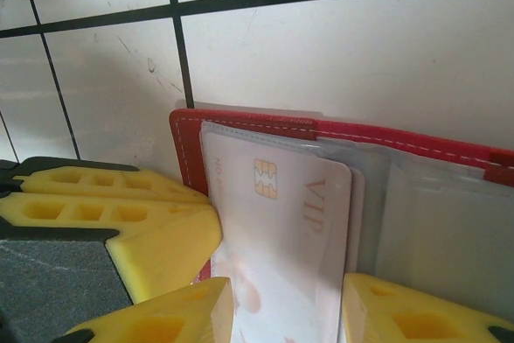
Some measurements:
Which way and how far, on each of its three axes, should the hand travel to reach the pale credit card? No need to be exact.
Move 0 cm left, 2 cm up and 2 cm forward.
